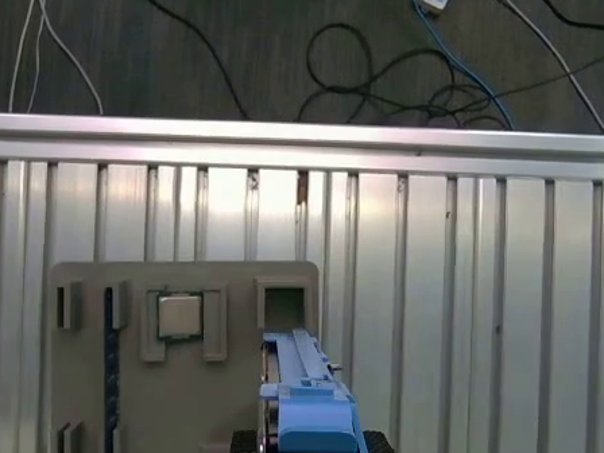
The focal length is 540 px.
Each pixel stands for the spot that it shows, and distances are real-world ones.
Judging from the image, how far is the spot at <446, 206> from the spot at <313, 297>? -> about 0.13 m
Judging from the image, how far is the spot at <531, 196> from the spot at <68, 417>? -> about 0.41 m
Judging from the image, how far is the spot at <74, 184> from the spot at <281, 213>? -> about 0.17 m
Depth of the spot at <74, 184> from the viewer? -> about 0.42 m
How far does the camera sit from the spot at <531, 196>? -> about 0.44 m
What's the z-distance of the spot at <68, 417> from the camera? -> about 0.40 m
